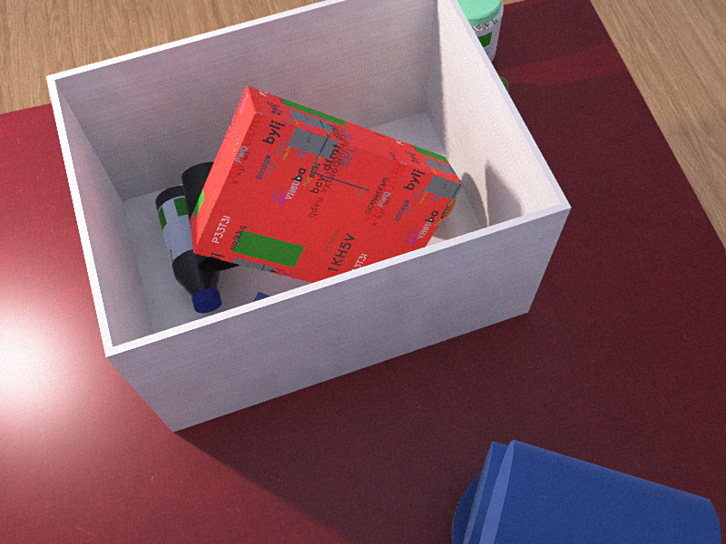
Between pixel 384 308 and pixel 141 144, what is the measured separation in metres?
0.345

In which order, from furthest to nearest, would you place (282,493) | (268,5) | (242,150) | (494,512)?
(268,5) → (282,493) → (242,150) → (494,512)

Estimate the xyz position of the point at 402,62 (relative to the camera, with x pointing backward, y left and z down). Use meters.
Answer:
(-0.888, -0.045, -0.238)

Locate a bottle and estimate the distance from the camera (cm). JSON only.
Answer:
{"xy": [182, 251], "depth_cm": 84.4}

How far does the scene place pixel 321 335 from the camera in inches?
28.38

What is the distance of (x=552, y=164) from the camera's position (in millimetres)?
948

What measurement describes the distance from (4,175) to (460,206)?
0.556 meters

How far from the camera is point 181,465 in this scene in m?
0.794

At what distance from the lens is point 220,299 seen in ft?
2.753

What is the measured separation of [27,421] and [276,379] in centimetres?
27.1

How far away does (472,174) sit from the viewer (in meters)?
0.880

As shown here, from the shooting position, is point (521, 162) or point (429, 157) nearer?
point (521, 162)

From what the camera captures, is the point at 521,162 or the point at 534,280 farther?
the point at 534,280

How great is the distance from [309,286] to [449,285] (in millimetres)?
149

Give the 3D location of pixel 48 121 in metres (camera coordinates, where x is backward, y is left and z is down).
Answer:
(-0.994, 0.398, -0.190)

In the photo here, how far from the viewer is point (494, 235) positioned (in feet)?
2.169

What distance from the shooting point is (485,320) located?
2.748 ft

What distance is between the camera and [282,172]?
2.340ft
